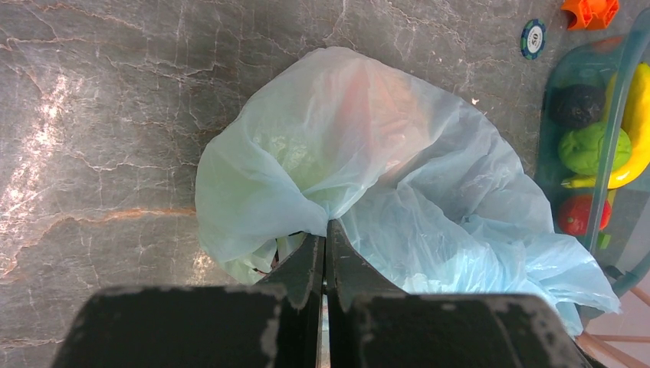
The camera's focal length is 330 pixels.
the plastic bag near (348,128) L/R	right
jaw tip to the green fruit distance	38.6 cm
